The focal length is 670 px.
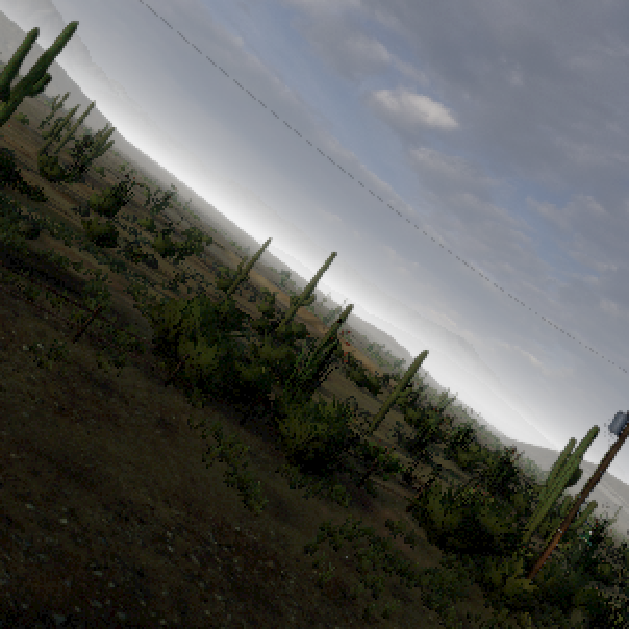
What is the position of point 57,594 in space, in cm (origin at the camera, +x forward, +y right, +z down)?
(735, -254, 278)

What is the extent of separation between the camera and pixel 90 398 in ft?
43.6

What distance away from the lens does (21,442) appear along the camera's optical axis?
9.75 m

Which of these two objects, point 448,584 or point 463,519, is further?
point 463,519

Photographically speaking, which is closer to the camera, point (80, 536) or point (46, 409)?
point (80, 536)

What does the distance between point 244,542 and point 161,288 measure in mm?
29054

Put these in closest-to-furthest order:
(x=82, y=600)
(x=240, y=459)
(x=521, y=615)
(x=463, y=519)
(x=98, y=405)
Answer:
1. (x=82, y=600)
2. (x=98, y=405)
3. (x=240, y=459)
4. (x=521, y=615)
5. (x=463, y=519)

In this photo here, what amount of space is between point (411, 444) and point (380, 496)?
80.9 feet

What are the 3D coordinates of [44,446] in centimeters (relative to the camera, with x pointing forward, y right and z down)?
(1025, -380, 184)

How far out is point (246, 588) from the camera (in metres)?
10.7

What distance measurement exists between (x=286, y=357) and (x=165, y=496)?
19798 millimetres

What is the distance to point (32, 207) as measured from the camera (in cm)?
3556

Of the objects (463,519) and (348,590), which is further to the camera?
(463,519)

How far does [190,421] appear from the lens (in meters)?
15.3

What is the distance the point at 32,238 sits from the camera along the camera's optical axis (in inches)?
1018

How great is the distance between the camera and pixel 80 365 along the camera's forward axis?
14.5m

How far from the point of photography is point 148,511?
35.2 feet

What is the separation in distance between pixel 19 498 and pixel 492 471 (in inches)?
1980

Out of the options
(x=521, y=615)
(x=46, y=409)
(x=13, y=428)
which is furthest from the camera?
(x=521, y=615)

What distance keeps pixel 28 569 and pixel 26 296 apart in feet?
32.9

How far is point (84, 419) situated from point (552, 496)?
1021 inches

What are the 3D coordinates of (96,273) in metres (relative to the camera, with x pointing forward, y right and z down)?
(27.59, -8.53, -1.74)

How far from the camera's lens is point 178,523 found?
1107cm
